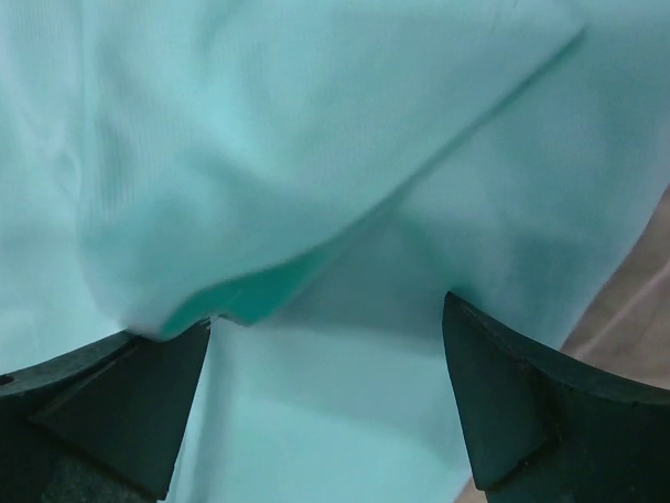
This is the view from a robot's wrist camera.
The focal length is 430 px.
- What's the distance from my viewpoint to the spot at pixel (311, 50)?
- Roughly 126 mm from the viewpoint.
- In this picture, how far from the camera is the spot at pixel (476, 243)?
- The depth is 137 mm.
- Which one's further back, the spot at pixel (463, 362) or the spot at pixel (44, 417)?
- Farther: the spot at pixel (463, 362)
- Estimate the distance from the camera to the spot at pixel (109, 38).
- 136 mm from the camera.
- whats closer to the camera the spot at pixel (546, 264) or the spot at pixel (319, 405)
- Should be the spot at pixel (546, 264).
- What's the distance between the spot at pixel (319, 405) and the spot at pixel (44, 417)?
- Around 123 mm, point to point.
